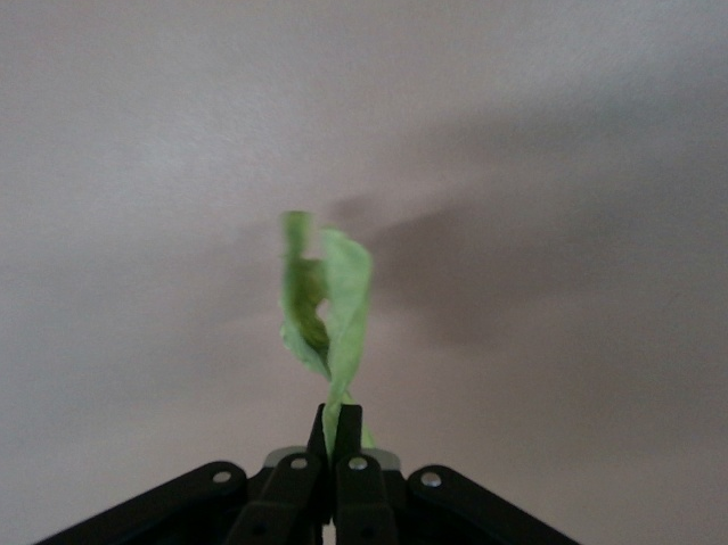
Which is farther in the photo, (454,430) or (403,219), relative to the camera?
(454,430)

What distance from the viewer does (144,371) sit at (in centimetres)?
33.5

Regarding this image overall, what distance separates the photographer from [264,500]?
0.10 meters

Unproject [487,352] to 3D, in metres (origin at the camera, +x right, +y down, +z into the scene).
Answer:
(0.090, 0.058, 0.321)

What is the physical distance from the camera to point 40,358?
33.5cm

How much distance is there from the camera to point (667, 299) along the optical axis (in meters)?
0.30

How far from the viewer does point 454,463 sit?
13.78 inches

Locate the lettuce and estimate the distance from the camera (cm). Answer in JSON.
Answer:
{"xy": [327, 312], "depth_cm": 18.8}

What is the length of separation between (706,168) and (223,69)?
1.023ft

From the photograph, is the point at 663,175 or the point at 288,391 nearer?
the point at 663,175

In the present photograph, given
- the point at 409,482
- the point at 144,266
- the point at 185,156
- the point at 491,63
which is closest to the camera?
the point at 409,482

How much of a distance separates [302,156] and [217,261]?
9.4 centimetres

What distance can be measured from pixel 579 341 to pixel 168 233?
0.986 ft

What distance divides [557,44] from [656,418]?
10.99 inches

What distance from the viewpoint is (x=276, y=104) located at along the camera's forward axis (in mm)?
277

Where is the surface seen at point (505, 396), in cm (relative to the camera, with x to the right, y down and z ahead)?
(10.7, 9.4, 33.1)

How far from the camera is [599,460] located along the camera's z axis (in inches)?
13.57

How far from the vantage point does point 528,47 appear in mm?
263
